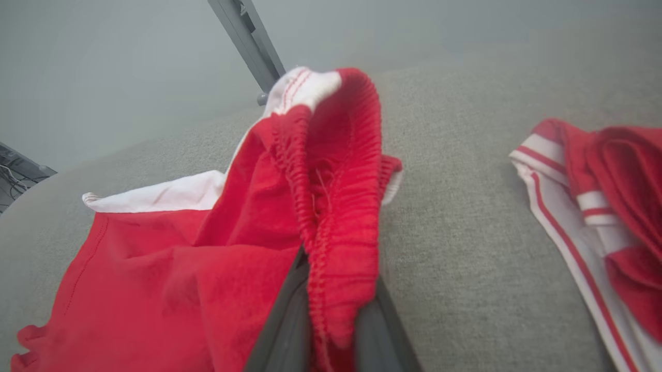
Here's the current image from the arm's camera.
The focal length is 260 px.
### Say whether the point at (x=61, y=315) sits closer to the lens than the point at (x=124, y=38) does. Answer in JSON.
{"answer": true}

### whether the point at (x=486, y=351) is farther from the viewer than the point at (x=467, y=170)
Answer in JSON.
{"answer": false}

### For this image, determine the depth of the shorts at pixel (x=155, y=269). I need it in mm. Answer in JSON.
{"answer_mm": 174}

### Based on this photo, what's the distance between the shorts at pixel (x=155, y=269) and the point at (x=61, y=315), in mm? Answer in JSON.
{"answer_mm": 110}

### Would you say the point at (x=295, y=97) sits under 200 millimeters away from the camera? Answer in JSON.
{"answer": true}

